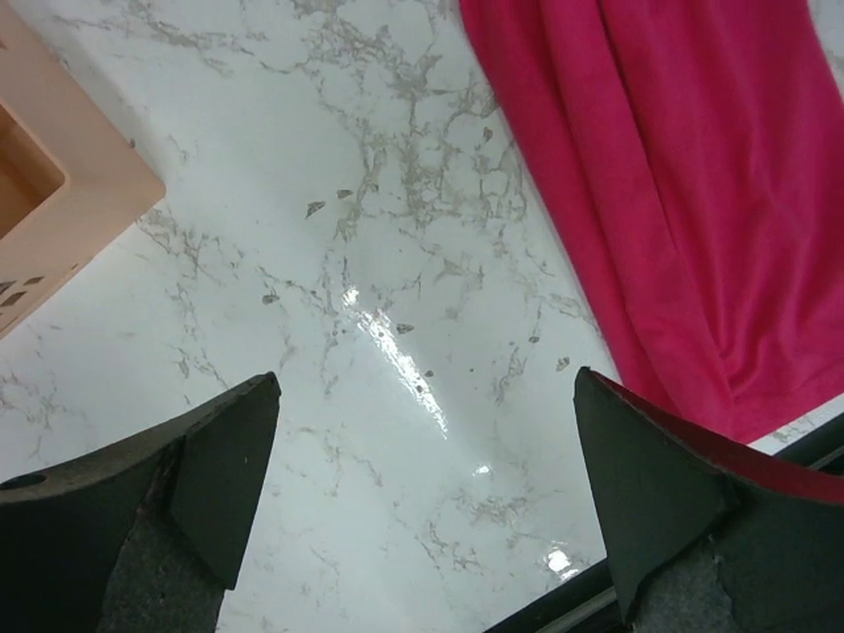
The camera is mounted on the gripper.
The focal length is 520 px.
Was the camera aimed too far right to have the peach plastic organiser at x=74, y=183 centred?
yes
If this photo were placed immediately to the left of another photo, would the crimson cloth at x=678, y=124 be closer to the join than to this photo's outer edge?
yes
